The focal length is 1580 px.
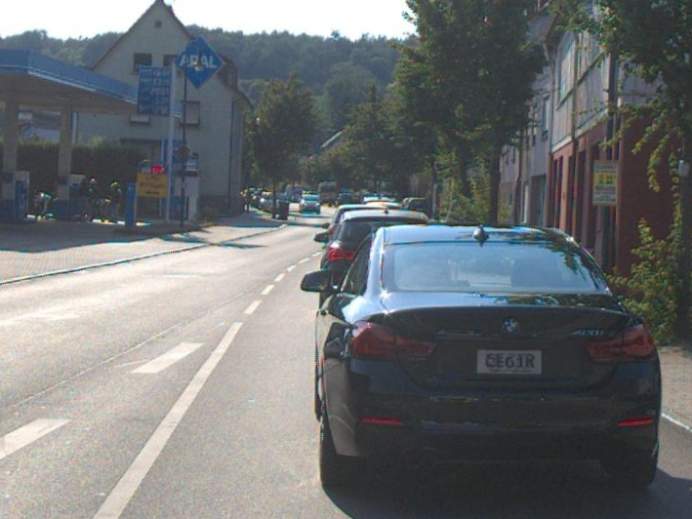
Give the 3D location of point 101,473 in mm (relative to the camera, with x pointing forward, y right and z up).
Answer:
(8880, -1368, -1142)

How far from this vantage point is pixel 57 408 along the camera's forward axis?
11.6 m

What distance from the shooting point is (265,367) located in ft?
48.0

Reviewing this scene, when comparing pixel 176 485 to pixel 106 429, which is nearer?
pixel 176 485

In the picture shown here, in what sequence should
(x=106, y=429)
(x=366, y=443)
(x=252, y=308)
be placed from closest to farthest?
(x=366, y=443) → (x=106, y=429) → (x=252, y=308)

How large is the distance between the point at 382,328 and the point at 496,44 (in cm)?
2783

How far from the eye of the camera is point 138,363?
1495 cm

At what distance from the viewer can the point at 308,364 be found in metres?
15.1

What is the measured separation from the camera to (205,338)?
17.7m

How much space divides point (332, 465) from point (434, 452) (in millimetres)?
933

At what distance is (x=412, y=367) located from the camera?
24.7ft

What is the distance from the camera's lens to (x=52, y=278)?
29114 mm

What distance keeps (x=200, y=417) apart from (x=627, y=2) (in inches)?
307

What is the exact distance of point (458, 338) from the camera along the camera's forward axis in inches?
295

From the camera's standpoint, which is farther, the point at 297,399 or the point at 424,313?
the point at 297,399

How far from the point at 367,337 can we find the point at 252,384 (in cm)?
570

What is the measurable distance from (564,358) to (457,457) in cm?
70

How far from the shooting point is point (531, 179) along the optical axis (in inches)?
2225

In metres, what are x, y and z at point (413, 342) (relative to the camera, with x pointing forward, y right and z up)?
(7.59, 0.32, -0.38)

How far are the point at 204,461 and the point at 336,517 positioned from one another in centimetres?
175

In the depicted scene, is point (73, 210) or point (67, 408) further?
point (73, 210)

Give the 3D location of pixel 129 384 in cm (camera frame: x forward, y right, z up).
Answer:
(1312, -179, -99)

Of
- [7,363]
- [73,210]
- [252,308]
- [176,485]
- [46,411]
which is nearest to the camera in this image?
[176,485]
